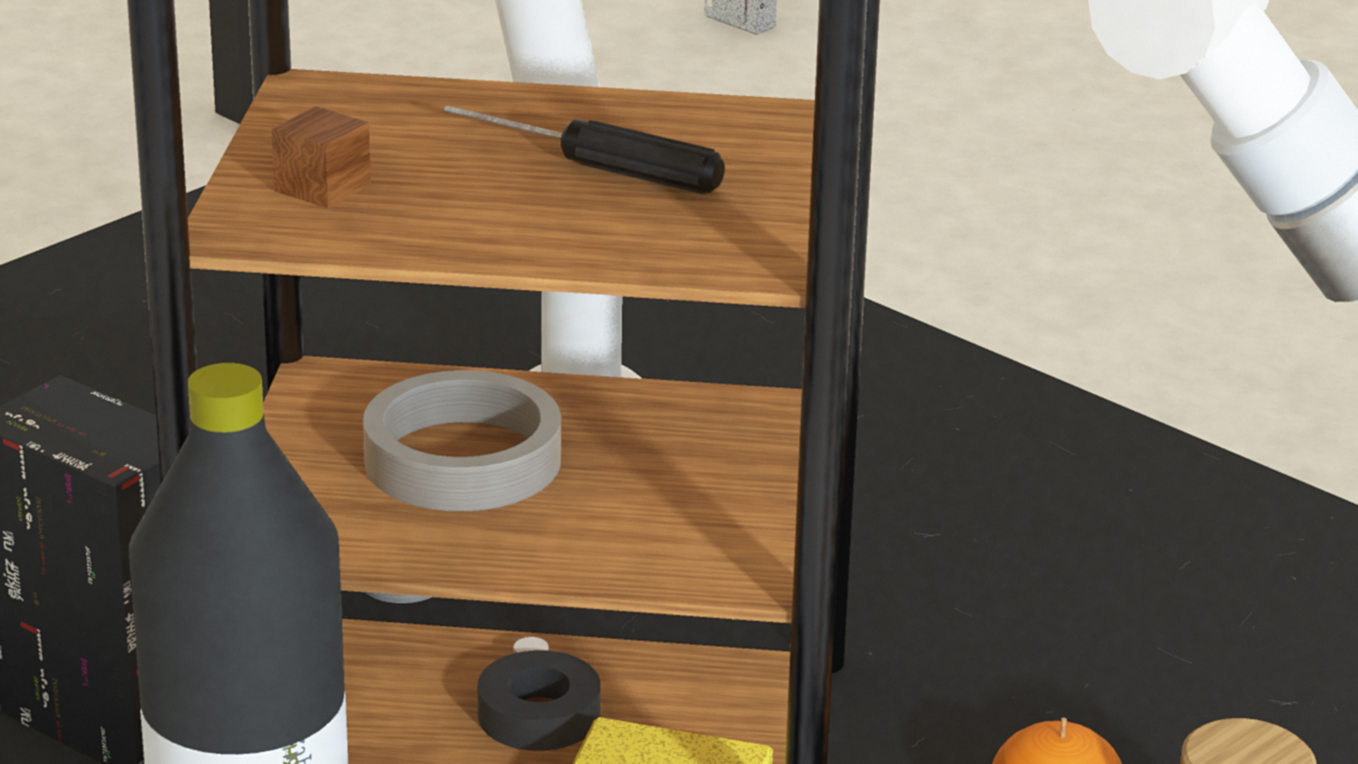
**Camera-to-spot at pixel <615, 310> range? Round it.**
1.8 m.

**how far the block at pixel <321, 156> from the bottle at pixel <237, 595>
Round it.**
0.2 m.

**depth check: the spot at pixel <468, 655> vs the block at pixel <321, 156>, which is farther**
The spot at pixel <468, 655>.

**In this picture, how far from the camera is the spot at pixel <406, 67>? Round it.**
4.7 m.

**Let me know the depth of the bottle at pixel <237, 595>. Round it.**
1.3 m.

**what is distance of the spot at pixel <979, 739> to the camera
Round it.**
1.6 m.

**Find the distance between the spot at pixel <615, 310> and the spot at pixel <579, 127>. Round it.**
0.4 m.

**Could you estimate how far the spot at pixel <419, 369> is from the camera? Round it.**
1.6 m.

